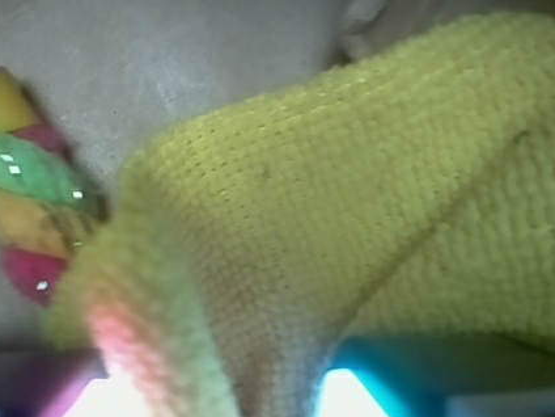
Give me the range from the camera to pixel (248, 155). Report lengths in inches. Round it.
3 inches
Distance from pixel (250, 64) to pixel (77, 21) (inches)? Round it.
1 inch
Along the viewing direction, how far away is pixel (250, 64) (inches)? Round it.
3 inches
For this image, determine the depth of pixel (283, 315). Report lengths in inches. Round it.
3 inches
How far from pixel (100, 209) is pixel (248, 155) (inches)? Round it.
1 inch
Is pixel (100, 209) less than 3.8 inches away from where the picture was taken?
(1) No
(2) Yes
2
